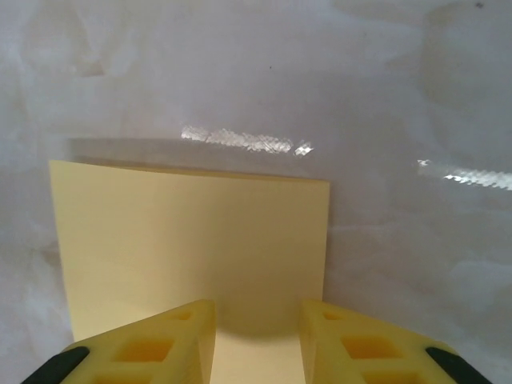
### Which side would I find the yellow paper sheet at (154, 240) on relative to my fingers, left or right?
Hmm, left.

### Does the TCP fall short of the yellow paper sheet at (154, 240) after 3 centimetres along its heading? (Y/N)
N

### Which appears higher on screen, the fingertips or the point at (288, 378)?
The fingertips are higher in the shot.

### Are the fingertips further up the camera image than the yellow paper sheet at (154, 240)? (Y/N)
N.

